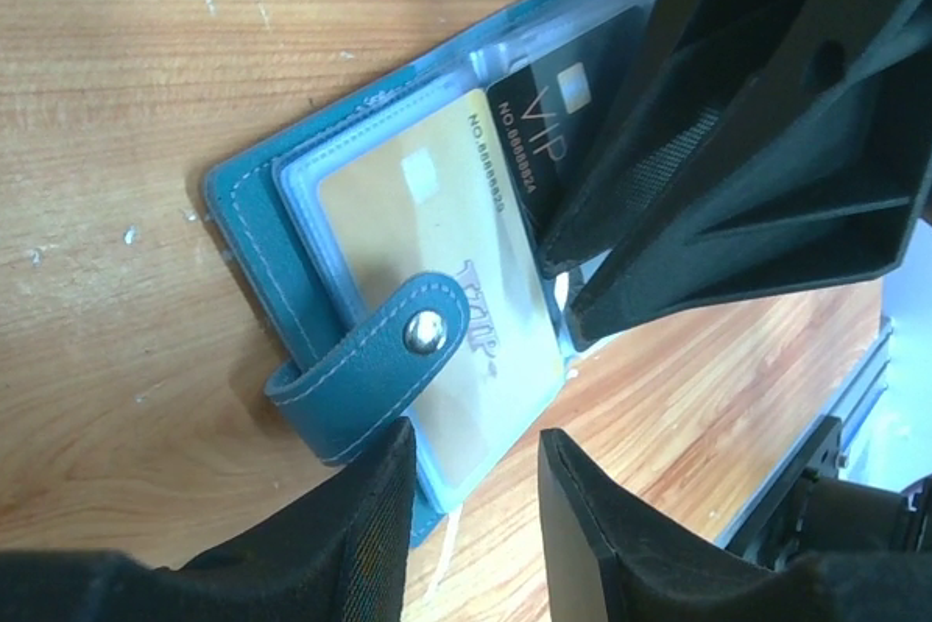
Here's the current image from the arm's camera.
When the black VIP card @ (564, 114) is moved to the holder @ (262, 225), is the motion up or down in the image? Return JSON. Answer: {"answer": "down"}
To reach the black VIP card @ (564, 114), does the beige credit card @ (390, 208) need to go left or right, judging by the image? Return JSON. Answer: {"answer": "right"}
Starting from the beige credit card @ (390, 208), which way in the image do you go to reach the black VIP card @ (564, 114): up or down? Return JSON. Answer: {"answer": "up"}
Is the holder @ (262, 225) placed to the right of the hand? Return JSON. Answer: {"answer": false}
